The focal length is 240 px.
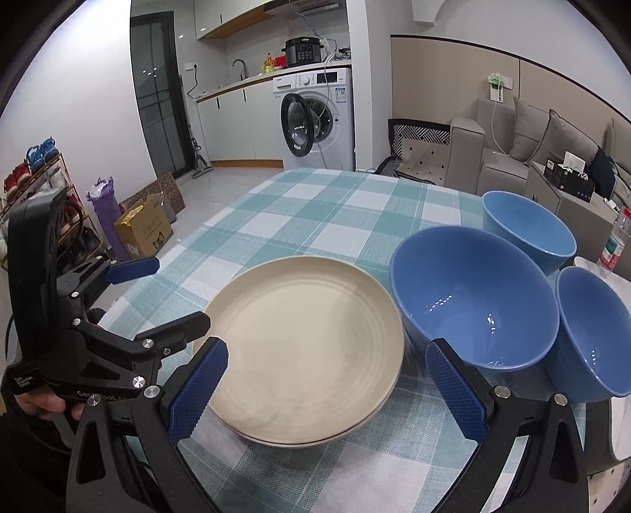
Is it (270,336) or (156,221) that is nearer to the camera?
(270,336)

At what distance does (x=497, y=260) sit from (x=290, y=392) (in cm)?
24.9

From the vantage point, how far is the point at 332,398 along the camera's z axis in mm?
183

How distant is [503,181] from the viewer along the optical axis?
37.32 inches

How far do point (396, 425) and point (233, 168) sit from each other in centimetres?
266.0

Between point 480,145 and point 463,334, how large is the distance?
1180 mm

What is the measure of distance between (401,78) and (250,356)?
2.145m

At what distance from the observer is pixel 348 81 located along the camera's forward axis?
3.924ft

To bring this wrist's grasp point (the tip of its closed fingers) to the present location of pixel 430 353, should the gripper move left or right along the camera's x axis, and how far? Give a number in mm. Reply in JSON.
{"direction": "right", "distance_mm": 48}

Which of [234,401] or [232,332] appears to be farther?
[232,332]

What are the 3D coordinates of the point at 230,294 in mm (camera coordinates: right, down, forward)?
(-109, 25, 258)

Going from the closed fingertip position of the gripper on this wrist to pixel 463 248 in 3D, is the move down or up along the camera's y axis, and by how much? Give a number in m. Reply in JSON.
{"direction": "up", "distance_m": 0.064}

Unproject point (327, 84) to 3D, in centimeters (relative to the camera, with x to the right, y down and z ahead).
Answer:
(0.9, -124.6, 124.1)

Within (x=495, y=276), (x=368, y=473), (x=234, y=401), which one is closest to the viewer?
(x=368, y=473)

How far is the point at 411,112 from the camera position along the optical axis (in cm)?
158.7

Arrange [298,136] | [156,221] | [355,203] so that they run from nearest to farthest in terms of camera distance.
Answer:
1. [355,203]
2. [156,221]
3. [298,136]

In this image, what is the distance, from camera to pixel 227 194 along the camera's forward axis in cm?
174.2

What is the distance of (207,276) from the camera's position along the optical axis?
33.3cm

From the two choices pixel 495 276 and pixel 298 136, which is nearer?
pixel 495 276

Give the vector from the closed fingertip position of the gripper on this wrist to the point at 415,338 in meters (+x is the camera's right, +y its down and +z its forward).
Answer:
(0.064, 0.011, 0.035)

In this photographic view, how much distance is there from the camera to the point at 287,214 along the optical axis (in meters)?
0.449

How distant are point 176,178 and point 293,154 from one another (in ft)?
4.681

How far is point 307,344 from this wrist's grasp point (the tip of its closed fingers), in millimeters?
110

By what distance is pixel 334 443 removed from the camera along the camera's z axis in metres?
0.165

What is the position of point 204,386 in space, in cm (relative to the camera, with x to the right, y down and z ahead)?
(-5.0, 4.6, 8.2)

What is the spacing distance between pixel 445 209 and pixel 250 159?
7.197ft

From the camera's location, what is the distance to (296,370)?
209 mm
